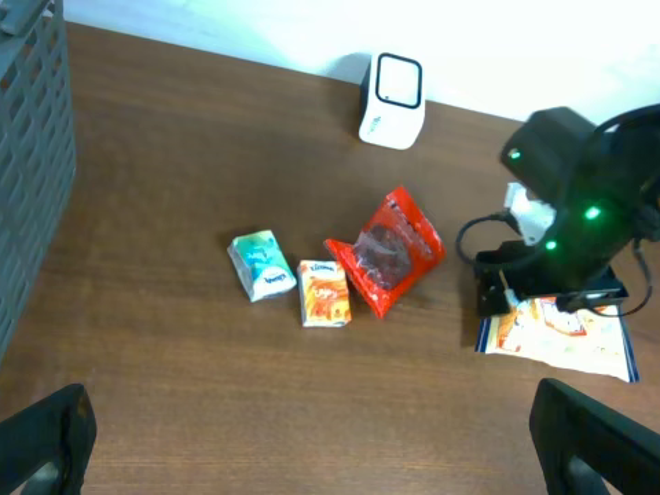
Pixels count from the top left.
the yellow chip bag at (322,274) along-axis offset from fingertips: 0.375 m
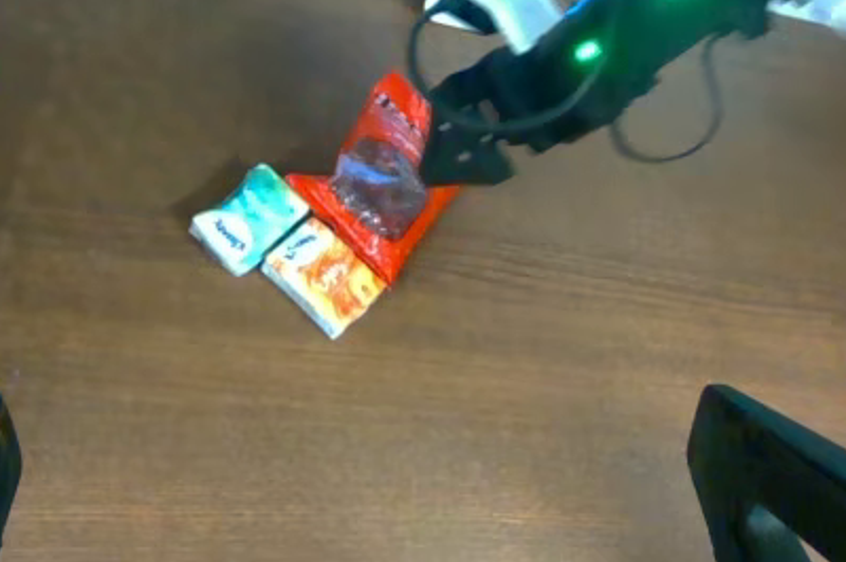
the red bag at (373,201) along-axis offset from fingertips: 0.391 m
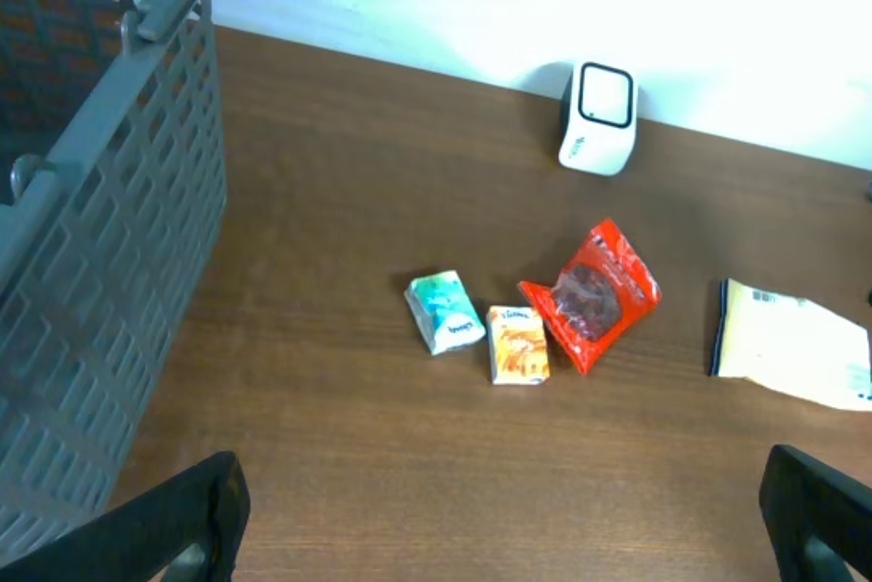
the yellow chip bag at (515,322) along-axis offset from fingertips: 0.375 m
